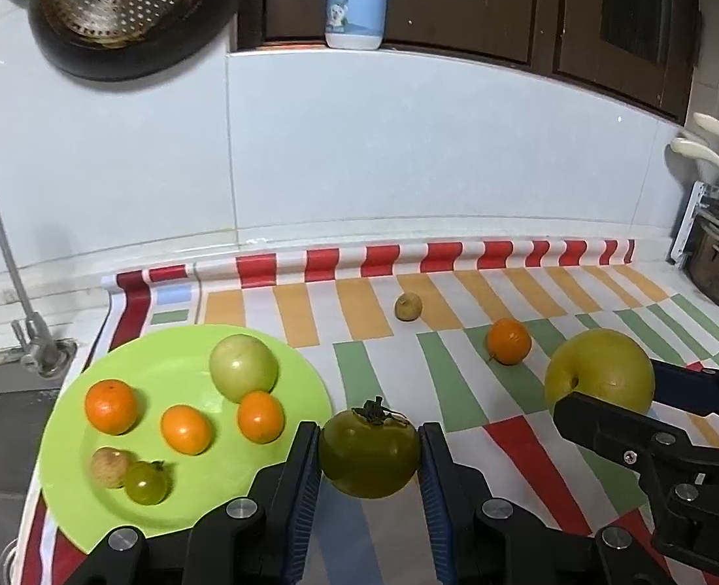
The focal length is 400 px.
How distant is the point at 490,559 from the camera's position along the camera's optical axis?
0.063 m

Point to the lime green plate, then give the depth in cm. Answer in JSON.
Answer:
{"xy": [157, 358], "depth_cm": 30.6}

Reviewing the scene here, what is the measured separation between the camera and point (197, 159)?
0.362m

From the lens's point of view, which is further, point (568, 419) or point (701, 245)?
point (701, 245)

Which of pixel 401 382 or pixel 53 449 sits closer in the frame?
pixel 53 449

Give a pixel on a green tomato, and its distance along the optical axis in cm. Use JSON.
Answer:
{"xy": [368, 455], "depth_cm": 10.0}

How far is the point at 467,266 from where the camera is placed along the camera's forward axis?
0.479 metres

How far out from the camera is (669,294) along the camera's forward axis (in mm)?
451

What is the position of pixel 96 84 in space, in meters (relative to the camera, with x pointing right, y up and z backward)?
(-0.253, 0.208, -0.290)

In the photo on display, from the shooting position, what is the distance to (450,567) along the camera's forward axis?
2.51 inches

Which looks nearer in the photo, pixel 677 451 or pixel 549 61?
pixel 677 451

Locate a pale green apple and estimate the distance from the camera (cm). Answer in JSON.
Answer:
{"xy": [244, 368], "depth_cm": 26.3}

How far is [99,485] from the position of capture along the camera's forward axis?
20.2 centimetres

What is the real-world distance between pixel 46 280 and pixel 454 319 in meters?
0.460

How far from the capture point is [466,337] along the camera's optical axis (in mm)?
368

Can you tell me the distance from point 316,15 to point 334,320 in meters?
0.337

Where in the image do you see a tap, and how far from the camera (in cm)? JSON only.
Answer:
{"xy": [38, 339], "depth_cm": 30.1}

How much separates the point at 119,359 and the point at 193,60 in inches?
10.92

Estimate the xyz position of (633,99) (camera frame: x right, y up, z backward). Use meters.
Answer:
(0.440, 0.330, -0.491)

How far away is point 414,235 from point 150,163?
300mm

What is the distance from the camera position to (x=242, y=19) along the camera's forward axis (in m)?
0.350
